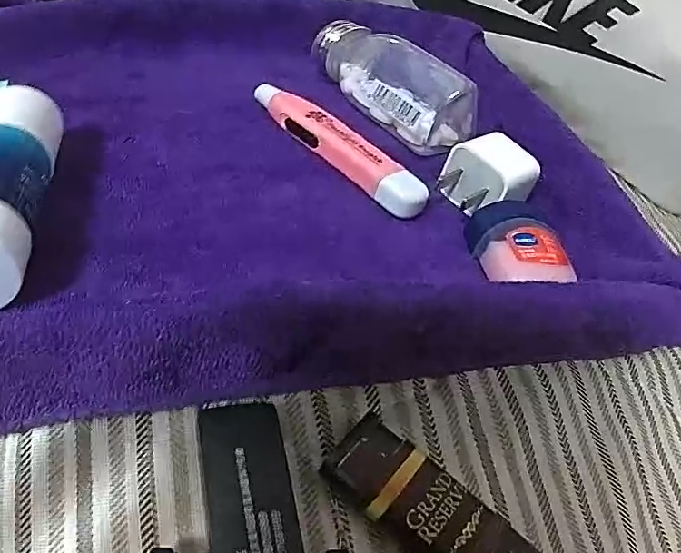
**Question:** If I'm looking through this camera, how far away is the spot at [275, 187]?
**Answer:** approximately 20.0 centimetres

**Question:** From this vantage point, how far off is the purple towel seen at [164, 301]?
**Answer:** approximately 11.3 centimetres

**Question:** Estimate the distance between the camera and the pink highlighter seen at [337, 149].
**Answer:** approximately 20.9 centimetres

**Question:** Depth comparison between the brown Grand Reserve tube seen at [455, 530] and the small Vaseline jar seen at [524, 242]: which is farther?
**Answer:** the small Vaseline jar

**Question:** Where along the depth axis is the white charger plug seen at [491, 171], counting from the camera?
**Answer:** approximately 20.2 centimetres

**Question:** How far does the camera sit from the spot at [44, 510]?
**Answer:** approximately 10.9 centimetres

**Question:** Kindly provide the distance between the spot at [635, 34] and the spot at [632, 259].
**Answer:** approximately 14.9 centimetres

